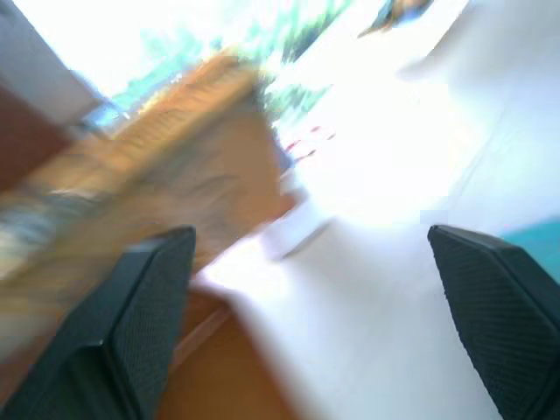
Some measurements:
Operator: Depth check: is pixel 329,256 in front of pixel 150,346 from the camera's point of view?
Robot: no
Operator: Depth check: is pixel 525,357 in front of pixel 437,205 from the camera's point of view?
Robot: yes
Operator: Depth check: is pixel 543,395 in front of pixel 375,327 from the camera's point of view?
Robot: yes
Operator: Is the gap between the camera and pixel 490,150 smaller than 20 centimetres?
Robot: no
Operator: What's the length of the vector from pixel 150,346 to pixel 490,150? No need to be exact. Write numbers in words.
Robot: thirty-five centimetres
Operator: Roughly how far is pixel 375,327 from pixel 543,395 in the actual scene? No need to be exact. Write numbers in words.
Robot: twenty-two centimetres
